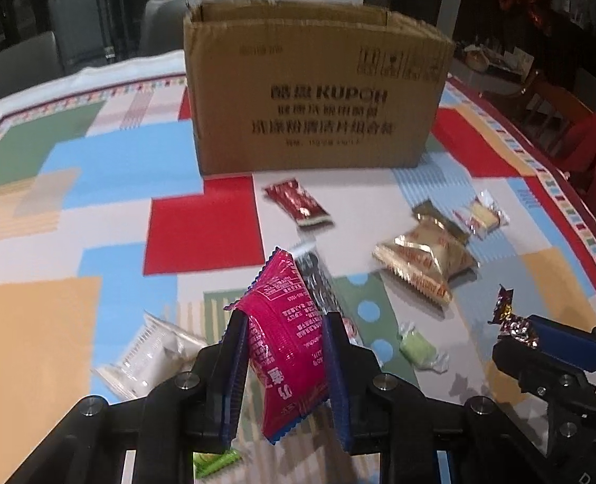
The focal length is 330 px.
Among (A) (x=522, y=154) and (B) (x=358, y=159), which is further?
(A) (x=522, y=154)

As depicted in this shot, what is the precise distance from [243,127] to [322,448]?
249mm

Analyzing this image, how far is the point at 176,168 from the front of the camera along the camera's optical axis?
0.31 m

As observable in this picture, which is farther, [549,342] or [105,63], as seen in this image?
[105,63]

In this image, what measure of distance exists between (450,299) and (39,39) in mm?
994

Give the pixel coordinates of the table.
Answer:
[5, 344]

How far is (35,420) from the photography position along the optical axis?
0.463 feet

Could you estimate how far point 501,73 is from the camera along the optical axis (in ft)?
5.96

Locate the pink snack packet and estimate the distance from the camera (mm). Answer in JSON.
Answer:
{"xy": [286, 344], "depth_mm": 112}

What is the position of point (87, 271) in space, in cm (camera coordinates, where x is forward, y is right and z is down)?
(22.3, -17.0, 2.4)

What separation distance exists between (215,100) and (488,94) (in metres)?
0.76

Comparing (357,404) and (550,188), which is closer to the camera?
(357,404)

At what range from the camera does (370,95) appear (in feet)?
0.84

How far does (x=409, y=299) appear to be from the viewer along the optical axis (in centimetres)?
23.3

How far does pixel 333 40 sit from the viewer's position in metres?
0.21

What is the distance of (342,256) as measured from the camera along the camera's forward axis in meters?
0.26

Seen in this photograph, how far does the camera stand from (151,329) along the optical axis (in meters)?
0.17

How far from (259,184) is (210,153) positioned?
0.05 m

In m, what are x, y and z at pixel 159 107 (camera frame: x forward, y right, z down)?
(0.402, -0.195, -0.190)
